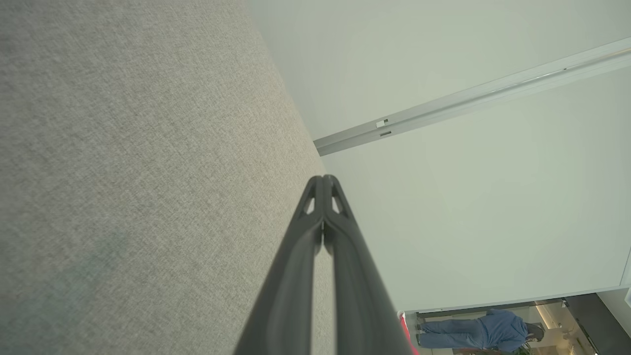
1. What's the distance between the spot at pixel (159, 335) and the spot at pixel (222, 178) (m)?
0.113 meters.
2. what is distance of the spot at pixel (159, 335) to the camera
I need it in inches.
5.2 inches.
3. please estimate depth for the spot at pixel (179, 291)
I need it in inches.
5.8 inches.
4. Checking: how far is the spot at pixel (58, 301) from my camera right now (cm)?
9.9 centimeters.
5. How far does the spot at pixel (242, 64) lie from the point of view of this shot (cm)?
27.6 centimeters.
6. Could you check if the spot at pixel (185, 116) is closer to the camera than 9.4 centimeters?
Nope.
